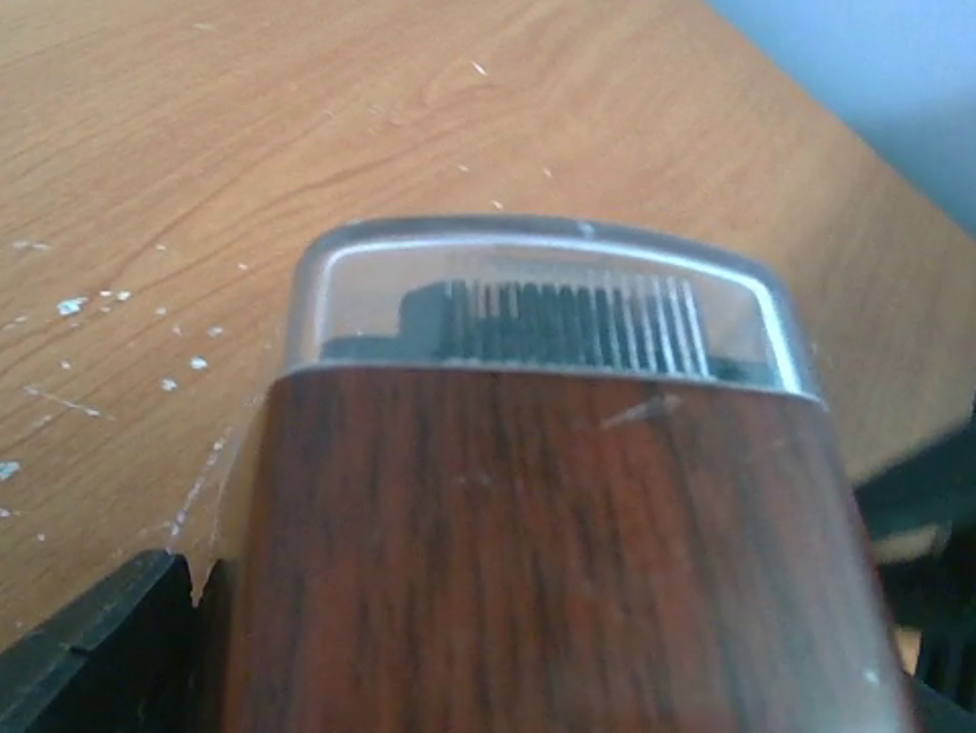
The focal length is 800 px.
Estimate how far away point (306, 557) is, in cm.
6.0
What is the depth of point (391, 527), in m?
0.061
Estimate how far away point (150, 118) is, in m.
0.305
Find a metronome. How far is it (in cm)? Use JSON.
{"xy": [535, 574], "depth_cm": 6.0}
